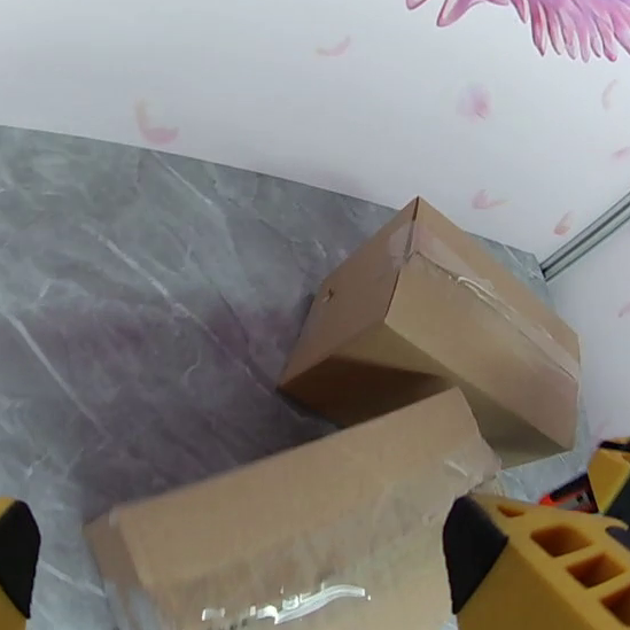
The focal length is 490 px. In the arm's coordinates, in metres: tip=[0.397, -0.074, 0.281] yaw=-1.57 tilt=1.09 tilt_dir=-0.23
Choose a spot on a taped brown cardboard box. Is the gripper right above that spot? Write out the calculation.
Taped brown cardboard box: pixel (324, 531)
Where the gripper would land: (140, 540)
Error right in the picture ≈ 0.087 m
Error up in the picture ≈ 0.007 m
Picture right, in the arm's axes = (cos(yaw), sin(yaw)) = (cos(-1.57), sin(-1.57)) = (0.001, -1.000)
Picture up, in the arm's axes = (-sin(yaw), cos(yaw)) = (1.000, 0.001)
Move = error right · picture right + error up · picture up = 0.087 · (0.001, -1.000) + 0.007 · (1.000, 0.001) = (0.007, -0.087) m
Goal = tip + move = (0.397, -0.074) + (0.007, -0.087) = (0.404, -0.161) m
Distance to move = √(0.007² + (-0.087)²) = 0.087 m
Lined up (within 0.02 m)? 0.087 ≥ 0.02, so no
